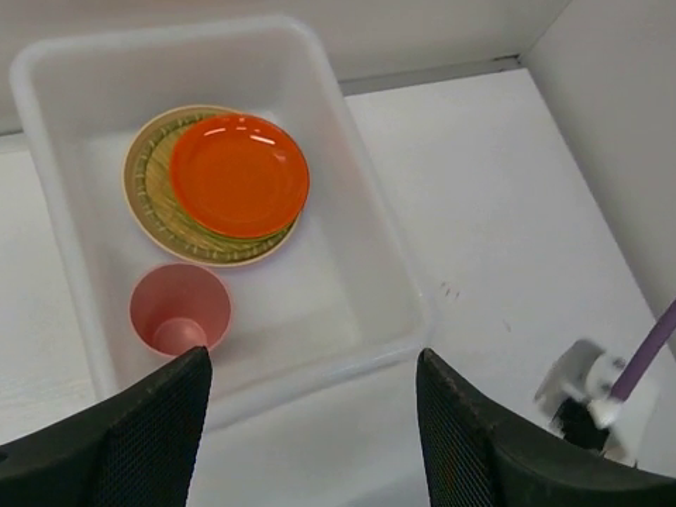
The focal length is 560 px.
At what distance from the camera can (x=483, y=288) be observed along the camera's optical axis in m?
0.708

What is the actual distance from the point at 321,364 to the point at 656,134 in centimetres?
55.6

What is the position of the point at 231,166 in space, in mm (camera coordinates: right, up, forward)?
(-118, 95, 622)

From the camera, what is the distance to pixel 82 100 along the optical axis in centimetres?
57.9

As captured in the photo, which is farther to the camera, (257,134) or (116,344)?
(257,134)

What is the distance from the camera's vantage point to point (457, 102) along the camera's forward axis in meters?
0.809

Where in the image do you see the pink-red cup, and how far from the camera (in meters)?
(179, 311), 0.545 meters

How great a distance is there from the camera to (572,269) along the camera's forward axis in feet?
2.488

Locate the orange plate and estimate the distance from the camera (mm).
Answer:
(238, 176), 620 mm

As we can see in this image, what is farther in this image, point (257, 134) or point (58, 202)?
point (257, 134)

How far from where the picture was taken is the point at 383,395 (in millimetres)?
620

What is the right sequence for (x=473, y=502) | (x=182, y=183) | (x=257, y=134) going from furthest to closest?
(x=257, y=134) → (x=182, y=183) → (x=473, y=502)

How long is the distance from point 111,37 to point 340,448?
476 millimetres

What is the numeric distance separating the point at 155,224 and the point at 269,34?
0.236 metres

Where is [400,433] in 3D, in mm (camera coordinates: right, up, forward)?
(70, -201, 608)

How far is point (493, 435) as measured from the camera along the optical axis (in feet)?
0.279

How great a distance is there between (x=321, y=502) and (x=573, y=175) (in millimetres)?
583

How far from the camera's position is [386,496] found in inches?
22.77

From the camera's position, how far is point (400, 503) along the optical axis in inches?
22.81
